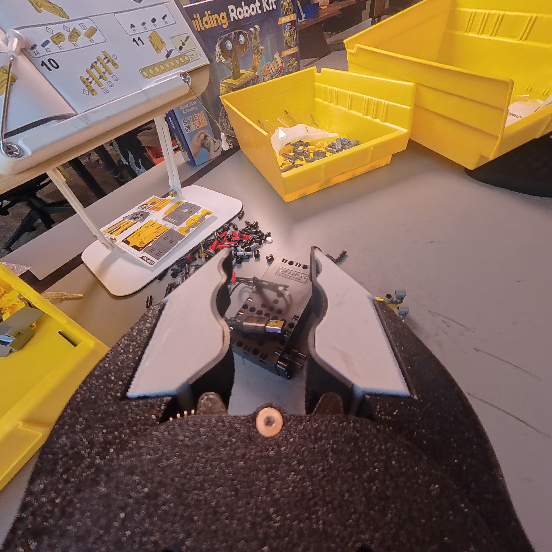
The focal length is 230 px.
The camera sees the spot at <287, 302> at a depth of 21.3 centimetres.
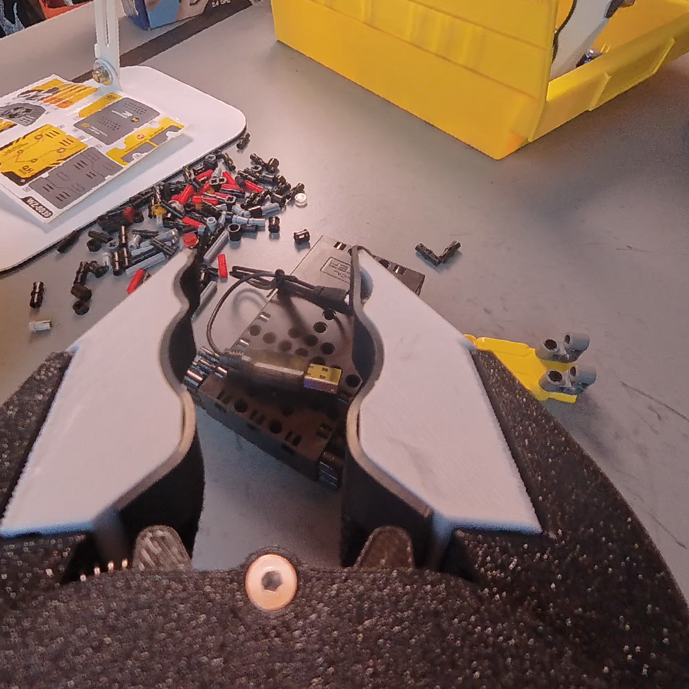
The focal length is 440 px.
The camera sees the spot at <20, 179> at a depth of 25.6 centimetres.
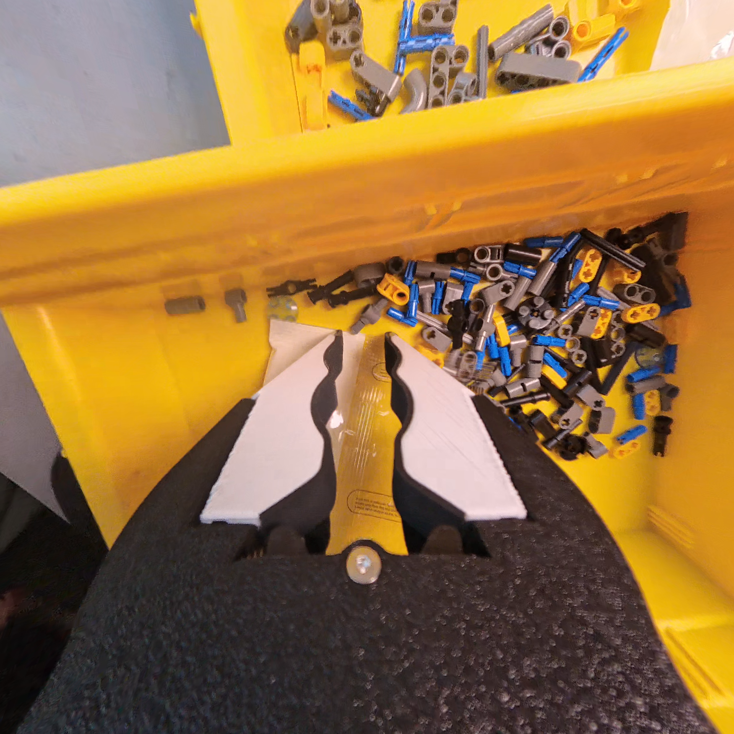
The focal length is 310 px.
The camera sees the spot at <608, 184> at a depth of 8.0 centimetres.
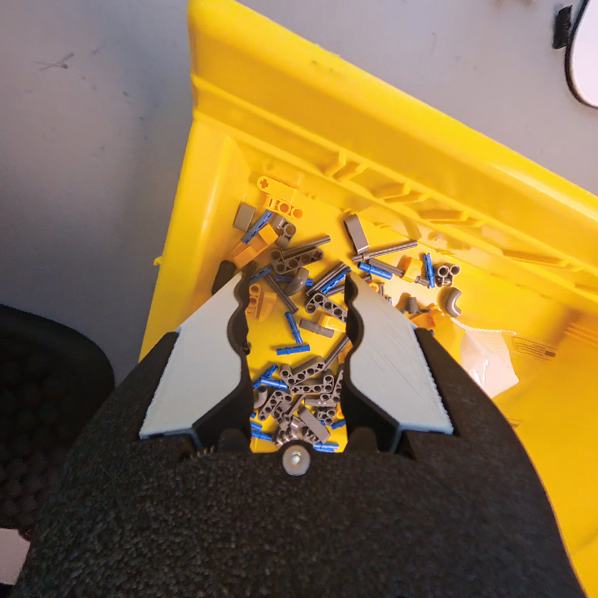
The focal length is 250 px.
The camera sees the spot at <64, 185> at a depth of 13.9 centimetres.
